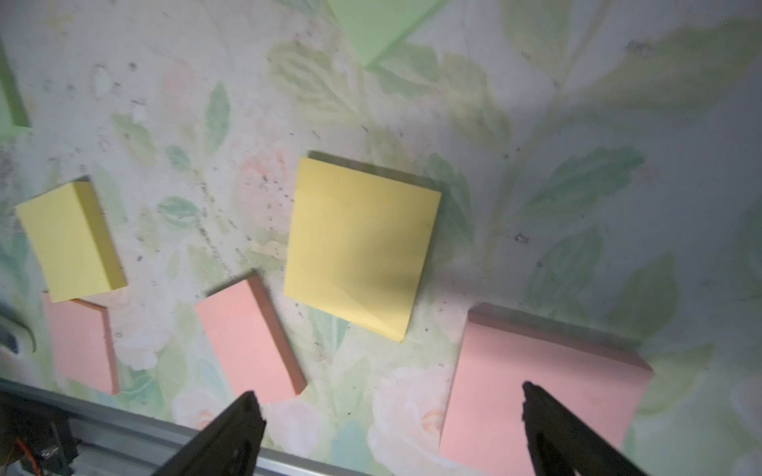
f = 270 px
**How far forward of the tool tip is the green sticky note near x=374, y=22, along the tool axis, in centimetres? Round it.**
10 cm

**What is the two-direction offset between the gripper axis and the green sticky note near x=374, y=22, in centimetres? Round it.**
1 cm left, then 12 cm up

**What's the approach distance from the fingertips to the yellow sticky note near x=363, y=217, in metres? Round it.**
0.07 m

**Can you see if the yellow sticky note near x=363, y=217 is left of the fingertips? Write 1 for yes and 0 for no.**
1

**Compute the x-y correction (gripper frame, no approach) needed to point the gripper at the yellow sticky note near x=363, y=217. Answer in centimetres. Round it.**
1 cm left, then 4 cm up

